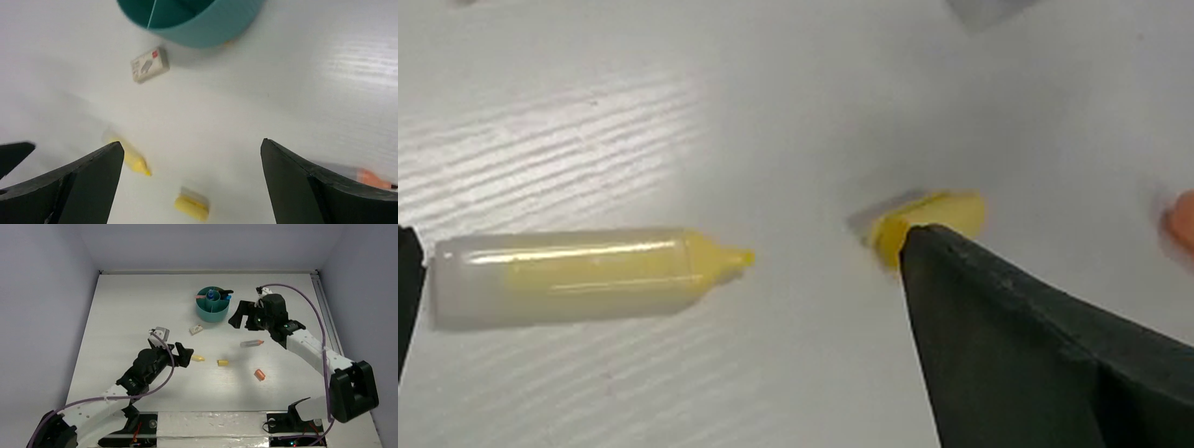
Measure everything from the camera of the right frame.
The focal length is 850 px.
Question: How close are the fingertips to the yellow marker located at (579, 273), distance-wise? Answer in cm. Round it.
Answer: 11 centimetres.

